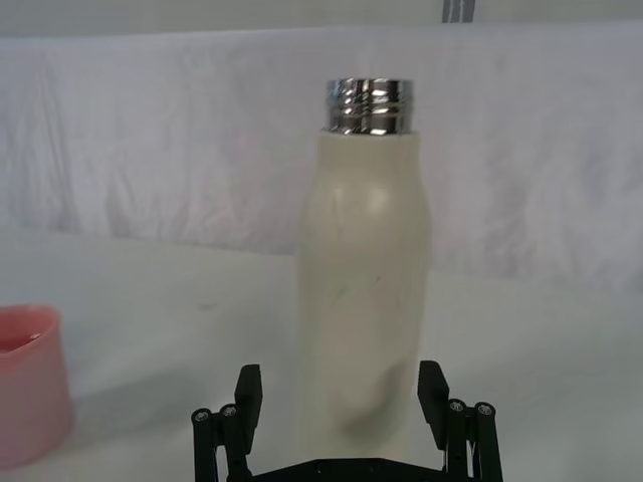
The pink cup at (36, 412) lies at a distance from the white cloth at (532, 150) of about 56.6 cm.
